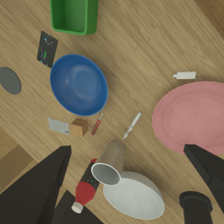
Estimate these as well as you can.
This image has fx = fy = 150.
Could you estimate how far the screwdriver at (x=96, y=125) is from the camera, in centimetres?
46.2 cm
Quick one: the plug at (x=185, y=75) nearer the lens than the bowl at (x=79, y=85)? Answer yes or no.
yes
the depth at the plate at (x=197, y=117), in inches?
14.2 in
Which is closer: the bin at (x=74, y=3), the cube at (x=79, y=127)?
the bin
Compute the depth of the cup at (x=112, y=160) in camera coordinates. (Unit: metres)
0.393 m
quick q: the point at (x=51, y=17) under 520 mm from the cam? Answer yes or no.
yes
